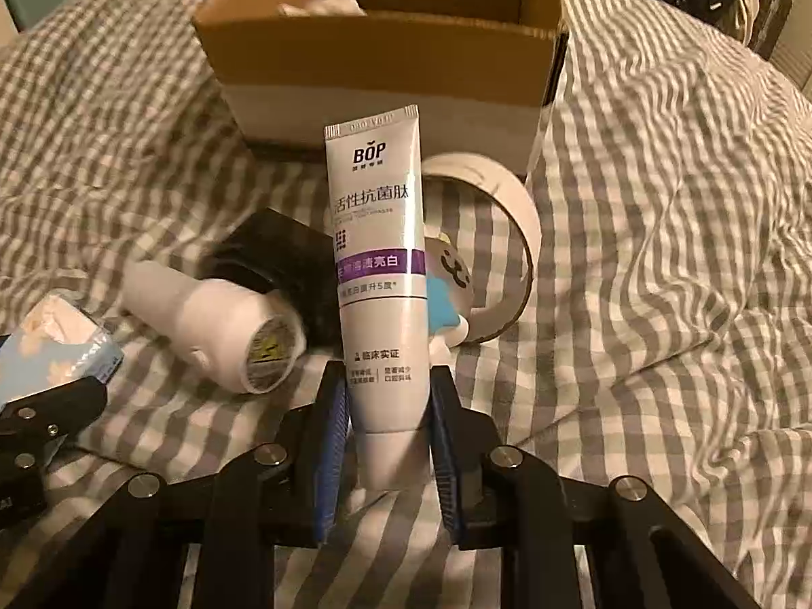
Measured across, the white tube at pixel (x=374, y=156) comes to 2.3 cm.
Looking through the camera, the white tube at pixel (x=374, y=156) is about 10.8 cm away.
